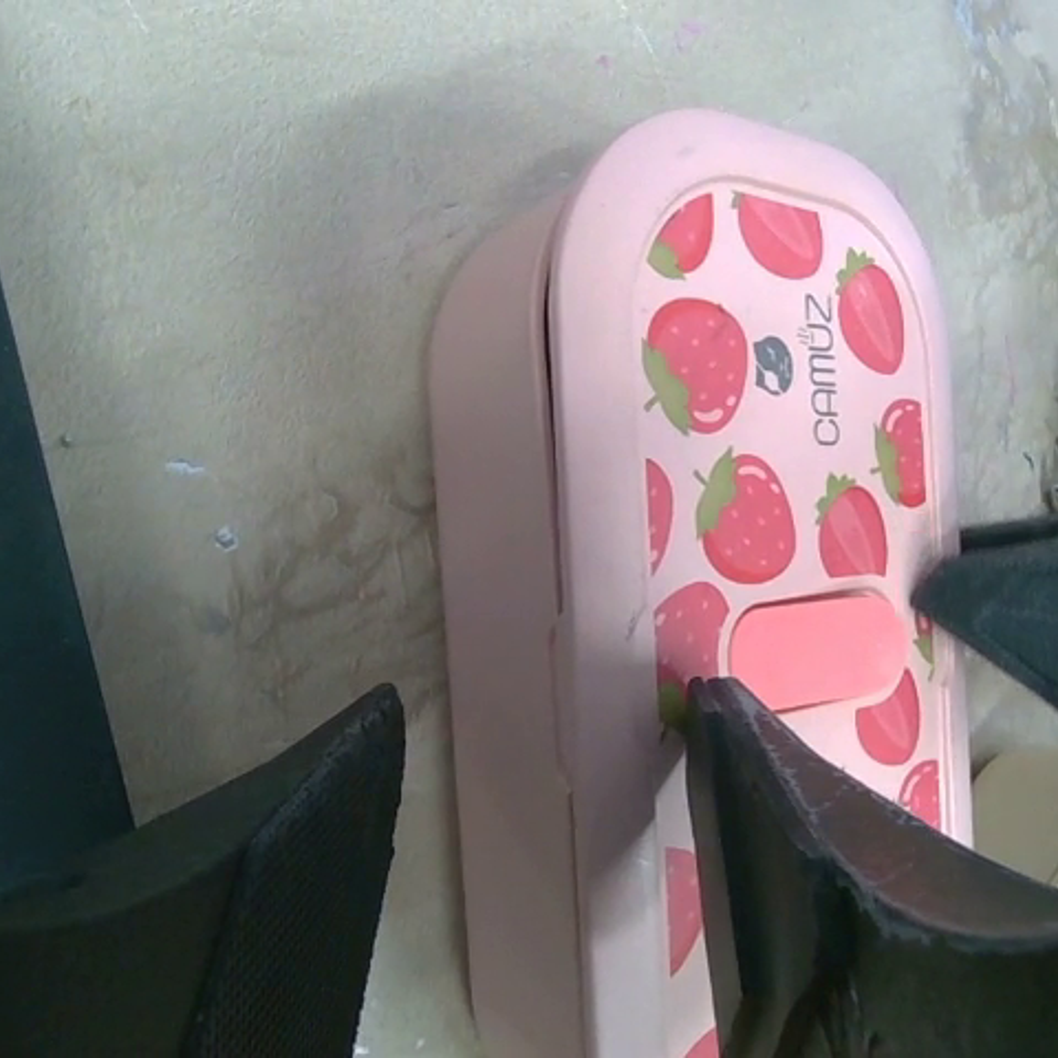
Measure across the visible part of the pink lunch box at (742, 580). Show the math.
Physical size ≈ 9.4 cm
Opposite edges: (445, 599), (923, 569)
Apparent size = √((923 - 445)² + (599 - 569)²) = 479 px
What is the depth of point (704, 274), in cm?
15.5
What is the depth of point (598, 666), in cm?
14.1
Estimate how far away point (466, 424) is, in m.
0.16
